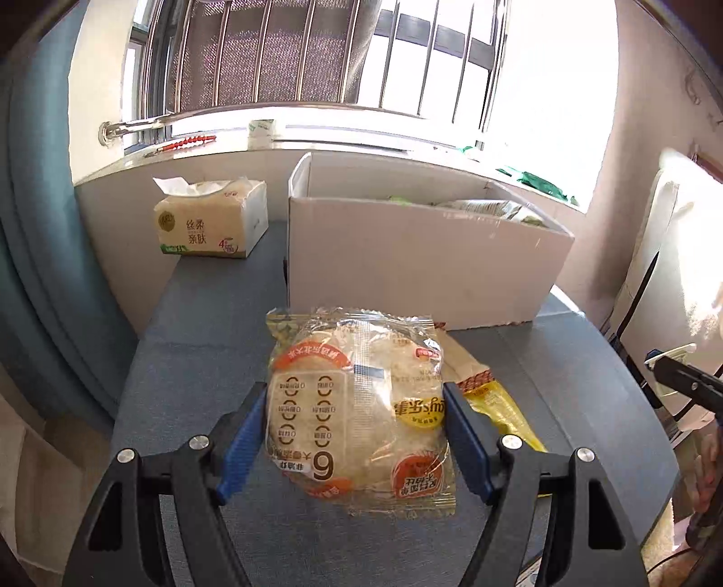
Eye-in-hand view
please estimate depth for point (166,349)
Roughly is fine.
~20 cm

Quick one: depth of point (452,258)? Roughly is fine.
~20 cm

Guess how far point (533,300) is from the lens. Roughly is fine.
~27 cm

